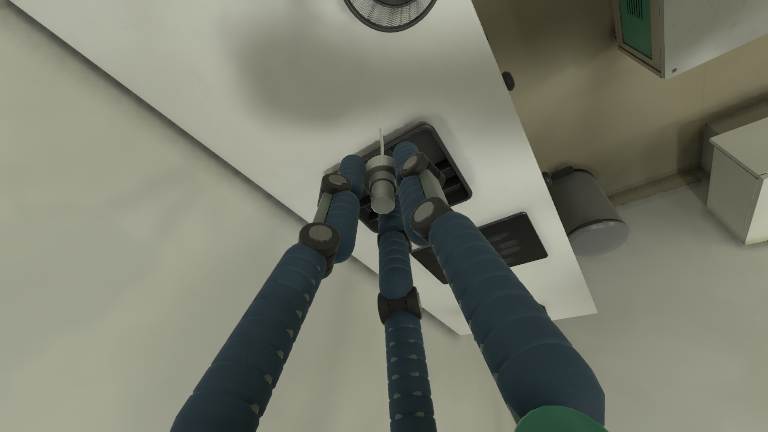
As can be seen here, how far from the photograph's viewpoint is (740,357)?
924 millimetres

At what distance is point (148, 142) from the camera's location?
0.385 m

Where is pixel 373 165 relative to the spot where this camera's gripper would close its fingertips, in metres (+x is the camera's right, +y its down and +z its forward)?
(-0.006, -0.009, -0.005)

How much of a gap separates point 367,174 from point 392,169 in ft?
0.049

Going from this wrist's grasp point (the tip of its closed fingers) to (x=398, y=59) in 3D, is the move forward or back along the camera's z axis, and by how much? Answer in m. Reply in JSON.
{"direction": "forward", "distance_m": 0.163}

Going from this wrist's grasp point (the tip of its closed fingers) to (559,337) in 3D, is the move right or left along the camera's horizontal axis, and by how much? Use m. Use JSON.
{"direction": "right", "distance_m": 0.032}

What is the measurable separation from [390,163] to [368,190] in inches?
0.84

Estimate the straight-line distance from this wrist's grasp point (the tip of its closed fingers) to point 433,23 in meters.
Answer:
0.239

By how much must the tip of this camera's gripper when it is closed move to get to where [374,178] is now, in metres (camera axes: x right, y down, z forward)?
(-0.005, -0.001, -0.009)

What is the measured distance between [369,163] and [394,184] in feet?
0.075

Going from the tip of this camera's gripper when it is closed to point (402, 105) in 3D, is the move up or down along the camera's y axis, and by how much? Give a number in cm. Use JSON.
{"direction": "up", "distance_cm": 12.9}

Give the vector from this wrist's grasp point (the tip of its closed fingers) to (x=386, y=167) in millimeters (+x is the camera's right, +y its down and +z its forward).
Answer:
(2, -8, -6)

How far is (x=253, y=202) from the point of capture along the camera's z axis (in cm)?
49.0

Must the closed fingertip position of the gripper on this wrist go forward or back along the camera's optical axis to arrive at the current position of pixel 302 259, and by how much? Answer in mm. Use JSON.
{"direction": "back", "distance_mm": 77}

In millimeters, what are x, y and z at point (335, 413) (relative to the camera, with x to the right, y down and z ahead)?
(-83, 338, 469)

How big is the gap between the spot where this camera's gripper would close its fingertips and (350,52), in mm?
240

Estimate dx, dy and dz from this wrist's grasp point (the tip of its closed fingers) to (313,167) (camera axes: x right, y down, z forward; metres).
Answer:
(-0.118, -0.061, 0.293)

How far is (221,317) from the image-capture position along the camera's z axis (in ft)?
1.246

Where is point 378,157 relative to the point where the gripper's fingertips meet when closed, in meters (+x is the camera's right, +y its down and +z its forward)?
(-0.003, -0.016, 0.003)

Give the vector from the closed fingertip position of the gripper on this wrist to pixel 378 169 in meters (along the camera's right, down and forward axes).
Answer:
(-0.003, -0.007, -0.005)
